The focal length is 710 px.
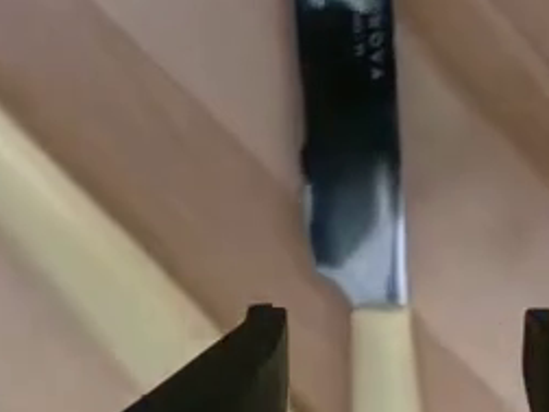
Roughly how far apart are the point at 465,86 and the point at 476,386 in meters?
0.058

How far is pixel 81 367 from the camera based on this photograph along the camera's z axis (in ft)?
0.485

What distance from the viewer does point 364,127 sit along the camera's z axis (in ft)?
0.363

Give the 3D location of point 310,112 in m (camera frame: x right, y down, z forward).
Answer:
(0.006, -0.015, 0.112)

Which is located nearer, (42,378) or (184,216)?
(184,216)

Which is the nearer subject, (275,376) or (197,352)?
(275,376)

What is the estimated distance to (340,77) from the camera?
0.108m

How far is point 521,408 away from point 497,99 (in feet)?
0.203

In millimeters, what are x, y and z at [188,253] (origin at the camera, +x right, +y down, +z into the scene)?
(-15, 9, 131)

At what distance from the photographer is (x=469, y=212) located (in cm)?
11.6

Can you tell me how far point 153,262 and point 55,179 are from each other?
0.87 inches

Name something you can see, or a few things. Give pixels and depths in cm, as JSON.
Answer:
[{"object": "yellow-handled knife", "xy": [364, 293], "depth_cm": 12.4}]

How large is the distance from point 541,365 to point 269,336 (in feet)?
0.128

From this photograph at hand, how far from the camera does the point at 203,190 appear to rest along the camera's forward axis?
4.92 inches

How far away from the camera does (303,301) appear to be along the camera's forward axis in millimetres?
131

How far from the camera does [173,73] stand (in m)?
0.117

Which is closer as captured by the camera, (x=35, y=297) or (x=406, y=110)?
(x=406, y=110)

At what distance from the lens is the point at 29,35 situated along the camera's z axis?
11.9 centimetres
